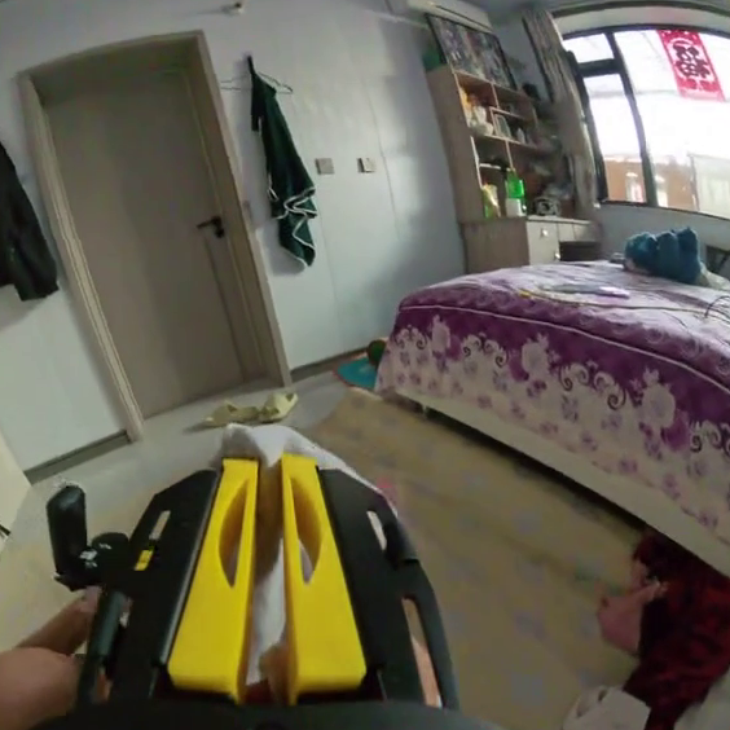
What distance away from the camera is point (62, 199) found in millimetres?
1487

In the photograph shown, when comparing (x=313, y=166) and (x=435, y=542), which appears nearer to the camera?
(x=435, y=542)

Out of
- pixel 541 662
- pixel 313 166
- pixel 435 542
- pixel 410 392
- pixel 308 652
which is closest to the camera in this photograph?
pixel 308 652

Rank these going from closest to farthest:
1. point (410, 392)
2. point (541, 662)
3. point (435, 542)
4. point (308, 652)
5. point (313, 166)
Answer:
point (308, 652), point (541, 662), point (435, 542), point (410, 392), point (313, 166)

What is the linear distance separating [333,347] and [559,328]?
5.628 ft

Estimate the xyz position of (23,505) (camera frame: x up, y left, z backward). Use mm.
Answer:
(-639, 1767, -1210)

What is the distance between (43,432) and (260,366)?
1456 mm

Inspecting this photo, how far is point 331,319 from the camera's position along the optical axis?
2.397 meters

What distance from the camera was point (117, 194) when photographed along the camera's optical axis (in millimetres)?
1721

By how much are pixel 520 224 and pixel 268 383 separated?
204.4cm

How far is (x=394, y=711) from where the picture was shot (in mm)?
38

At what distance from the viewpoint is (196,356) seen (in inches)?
86.40

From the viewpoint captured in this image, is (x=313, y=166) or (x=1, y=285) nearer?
(x=1, y=285)

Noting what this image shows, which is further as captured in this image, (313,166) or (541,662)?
(313,166)

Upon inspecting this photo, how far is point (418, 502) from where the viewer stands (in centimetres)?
110.9

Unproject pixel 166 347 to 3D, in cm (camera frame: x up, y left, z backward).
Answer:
(15.9, 122.7, -206.1)

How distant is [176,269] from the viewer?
2025mm

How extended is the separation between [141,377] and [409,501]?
1.810 meters

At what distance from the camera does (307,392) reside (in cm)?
210.0

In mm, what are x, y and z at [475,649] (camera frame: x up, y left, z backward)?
(-588, -284, -624)

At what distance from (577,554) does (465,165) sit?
8.674ft

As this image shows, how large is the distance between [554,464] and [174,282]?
7.051 ft

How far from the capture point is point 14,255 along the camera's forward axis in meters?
1.193
